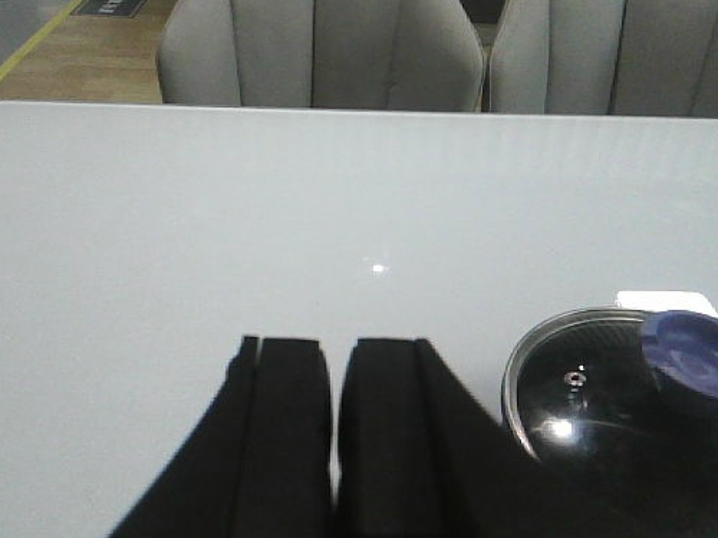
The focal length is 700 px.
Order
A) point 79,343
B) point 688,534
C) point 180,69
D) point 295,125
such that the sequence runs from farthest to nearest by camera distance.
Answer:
point 180,69, point 295,125, point 79,343, point 688,534

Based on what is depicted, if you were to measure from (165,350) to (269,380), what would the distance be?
433mm

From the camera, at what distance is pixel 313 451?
9.0 centimetres

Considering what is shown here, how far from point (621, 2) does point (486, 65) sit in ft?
0.907

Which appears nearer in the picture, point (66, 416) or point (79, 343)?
point (66, 416)

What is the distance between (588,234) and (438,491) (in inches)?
24.88

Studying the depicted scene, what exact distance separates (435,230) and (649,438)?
1.114 feet

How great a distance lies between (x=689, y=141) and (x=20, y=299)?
0.757m

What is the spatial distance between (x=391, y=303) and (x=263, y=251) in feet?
0.418

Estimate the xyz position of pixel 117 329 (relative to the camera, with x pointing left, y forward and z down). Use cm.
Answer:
(18.2, 52.8, 4.5)

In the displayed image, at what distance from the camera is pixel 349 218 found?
0.674m

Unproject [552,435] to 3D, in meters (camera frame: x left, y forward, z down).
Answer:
(-0.099, 0.373, 0.085)

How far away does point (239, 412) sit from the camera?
0.095 meters

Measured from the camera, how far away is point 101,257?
59.8 centimetres

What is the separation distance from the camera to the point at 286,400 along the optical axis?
99mm

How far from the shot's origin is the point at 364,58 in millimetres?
1109

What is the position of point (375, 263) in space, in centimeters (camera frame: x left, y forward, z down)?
(-1.4, 61.9, -0.5)

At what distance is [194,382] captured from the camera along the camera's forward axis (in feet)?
1.610

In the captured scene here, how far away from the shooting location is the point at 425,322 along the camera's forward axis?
1.838ft

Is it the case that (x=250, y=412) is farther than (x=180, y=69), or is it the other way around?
(x=180, y=69)

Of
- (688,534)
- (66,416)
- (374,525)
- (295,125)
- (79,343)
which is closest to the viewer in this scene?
(374,525)

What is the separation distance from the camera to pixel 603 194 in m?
0.744

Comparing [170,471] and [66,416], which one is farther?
[66,416]
